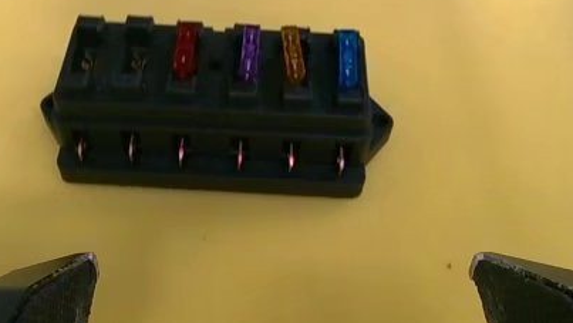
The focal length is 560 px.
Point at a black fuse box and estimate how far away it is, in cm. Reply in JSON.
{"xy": [184, 104], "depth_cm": 15.8}
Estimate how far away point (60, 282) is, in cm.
8.5
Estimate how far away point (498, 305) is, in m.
0.094
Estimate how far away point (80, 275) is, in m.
0.095
